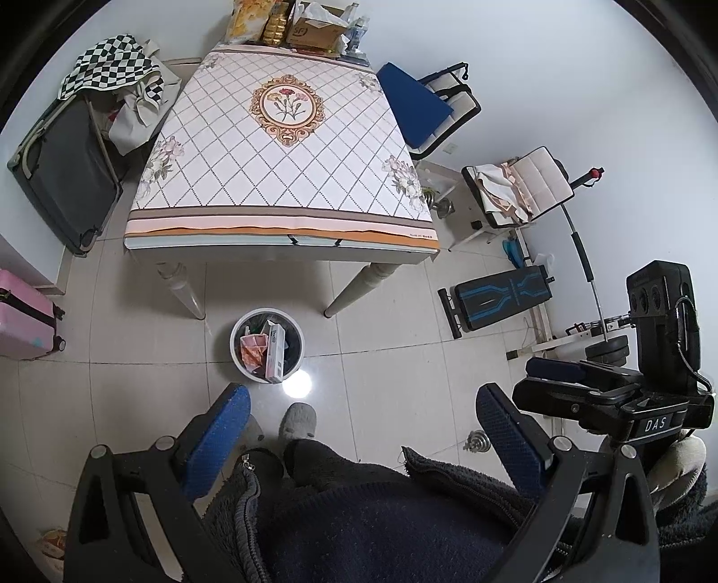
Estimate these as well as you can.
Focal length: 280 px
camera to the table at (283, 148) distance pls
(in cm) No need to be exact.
55 centimeters
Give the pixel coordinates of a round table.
I don't see the round table anywhere in the frame.
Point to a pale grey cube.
I can't spot any pale grey cube.
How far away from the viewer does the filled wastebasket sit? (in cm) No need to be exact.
87 centimeters
